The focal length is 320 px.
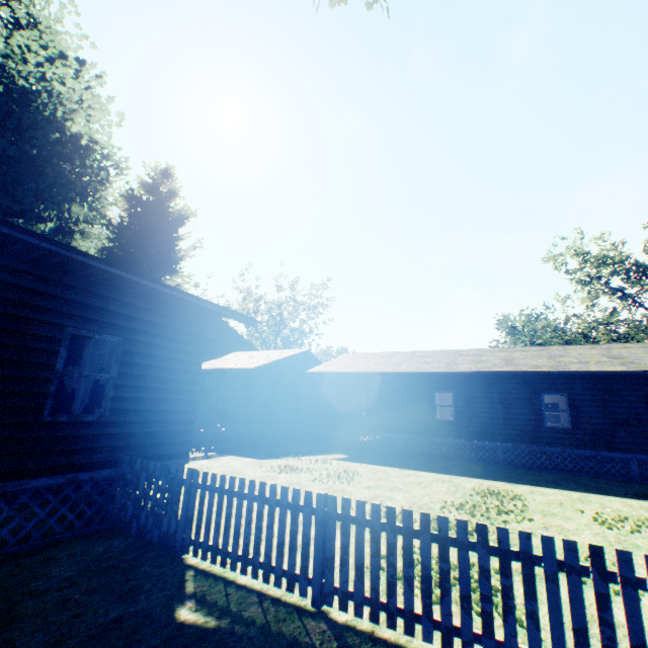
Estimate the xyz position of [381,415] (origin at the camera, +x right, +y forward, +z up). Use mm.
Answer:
(3371, 19094, -5400)

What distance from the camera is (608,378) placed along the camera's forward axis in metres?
14.7

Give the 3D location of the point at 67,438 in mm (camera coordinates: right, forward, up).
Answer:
(-4428, 5590, -1983)

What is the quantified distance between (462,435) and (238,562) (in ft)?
48.4

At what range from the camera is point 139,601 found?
3936mm

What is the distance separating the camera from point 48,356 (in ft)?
17.8

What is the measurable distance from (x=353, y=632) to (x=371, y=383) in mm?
16468

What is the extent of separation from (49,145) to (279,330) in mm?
38241

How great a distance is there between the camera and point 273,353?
81.8 ft

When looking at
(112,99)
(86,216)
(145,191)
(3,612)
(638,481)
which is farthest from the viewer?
(86,216)

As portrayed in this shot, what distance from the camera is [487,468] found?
15102 millimetres

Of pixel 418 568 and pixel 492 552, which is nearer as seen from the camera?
pixel 492 552

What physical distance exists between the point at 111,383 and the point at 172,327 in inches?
69.4

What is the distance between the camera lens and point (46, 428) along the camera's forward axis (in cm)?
534

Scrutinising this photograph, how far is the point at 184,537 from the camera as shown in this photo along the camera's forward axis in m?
5.20

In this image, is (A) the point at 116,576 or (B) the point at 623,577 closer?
(B) the point at 623,577

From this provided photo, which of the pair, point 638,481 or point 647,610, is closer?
point 647,610

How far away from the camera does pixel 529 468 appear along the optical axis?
15328 millimetres

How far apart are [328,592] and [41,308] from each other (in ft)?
20.1

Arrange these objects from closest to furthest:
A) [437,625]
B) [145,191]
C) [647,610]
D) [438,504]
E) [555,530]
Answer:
[437,625] → [647,610] → [555,530] → [438,504] → [145,191]

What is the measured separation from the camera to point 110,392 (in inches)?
247

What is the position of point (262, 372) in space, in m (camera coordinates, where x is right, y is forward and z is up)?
(-4.02, 21.28, -3.16)

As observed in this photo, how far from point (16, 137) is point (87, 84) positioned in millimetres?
4562
